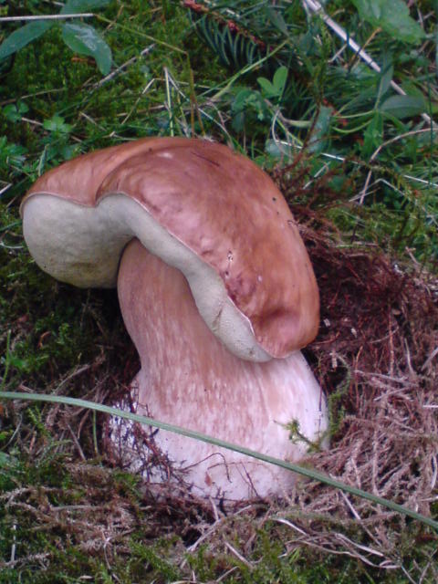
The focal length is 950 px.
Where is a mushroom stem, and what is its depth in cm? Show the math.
Position in the image: (213, 386)
Edges: (119, 267), (289, 486)
Apparent size = √((289 - 119)² + (486 - 267)²) = 277 px
Actual size ≈ 12.4 cm
Distance from the camera = focal length × actual size / apparent size = 950 × 12.4 / 277 = 42.5 cm
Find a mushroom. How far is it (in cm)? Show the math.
Position in the image: (194, 297)
Edges: (112, 149), (293, 480)
Apparent size = √((293 - 112)² + (480 - 149)²) = 377 px
Actual size ≈ 16.2 cm
Distance from the camera = focal length × actual size / apparent size = 950 × 16.2 / 377 = 40.8 cm
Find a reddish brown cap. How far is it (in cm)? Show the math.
Position in the image: (205, 225)
Edges: (88, 154), (318, 297)
Apparent size = √((318 - 88)² + (297 - 154)²) = 271 px
Actual size ≈ 11.0 cm
Distance from the camera = focal length × actual size / apparent size = 950 × 11.0 / 271 = 38.6 cm
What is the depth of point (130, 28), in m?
0.538
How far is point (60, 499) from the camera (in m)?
0.412
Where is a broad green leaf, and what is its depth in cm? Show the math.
Position in the image: (88, 44)
Edges: (63, 25), (110, 64)
Apparent size = √((110 - 63)² + (64 - 25)²) = 61 px
Actual size ≈ 3.0 cm
Distance from the camera = focal length × actual size / apparent size = 950 × 3.0 / 61 = 46.7 cm
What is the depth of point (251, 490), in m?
0.423
